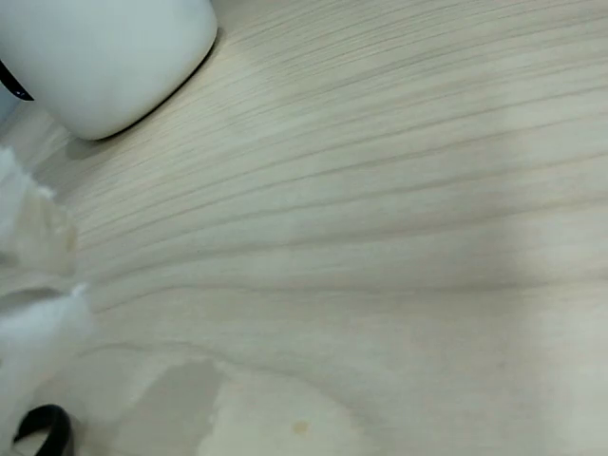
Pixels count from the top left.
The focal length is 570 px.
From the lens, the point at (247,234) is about 4 in away.
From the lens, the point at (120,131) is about 8 in away.
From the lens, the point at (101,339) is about 5 in away.
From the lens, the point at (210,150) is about 6 in away.
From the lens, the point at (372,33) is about 6 in away.
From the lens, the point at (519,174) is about 3 in away.
